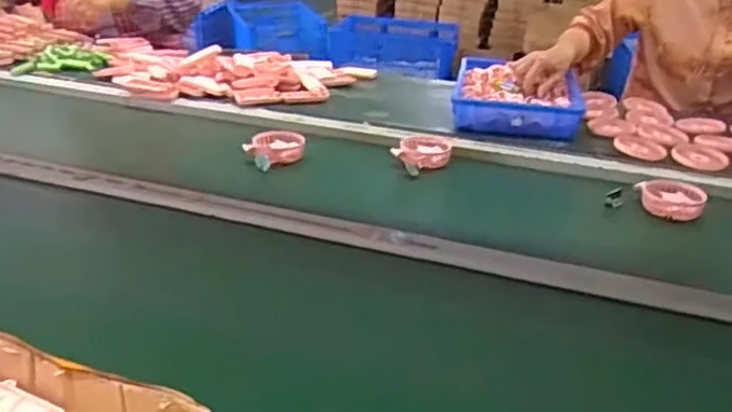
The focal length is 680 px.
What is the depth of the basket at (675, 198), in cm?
102.5
